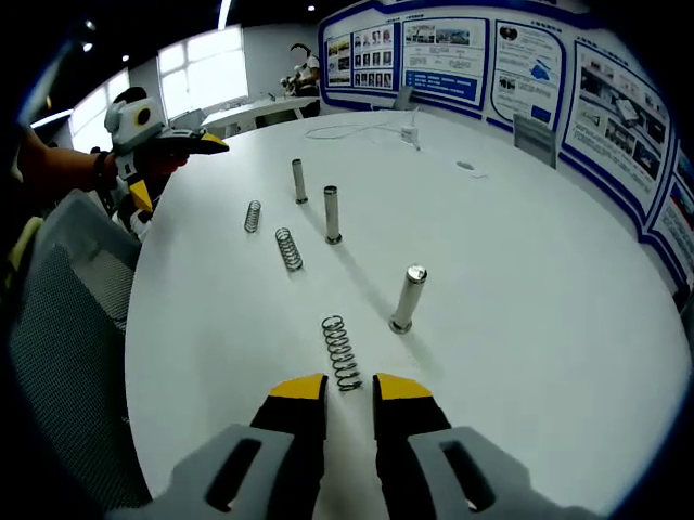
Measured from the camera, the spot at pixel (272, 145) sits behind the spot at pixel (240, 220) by 9.2 in.
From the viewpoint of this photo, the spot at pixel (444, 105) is 71.9 in away.
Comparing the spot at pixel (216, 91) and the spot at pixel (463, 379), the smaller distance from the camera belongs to the spot at pixel (463, 379).
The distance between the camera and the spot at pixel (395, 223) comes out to 9.8 in.
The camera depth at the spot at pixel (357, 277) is 7.6 in.
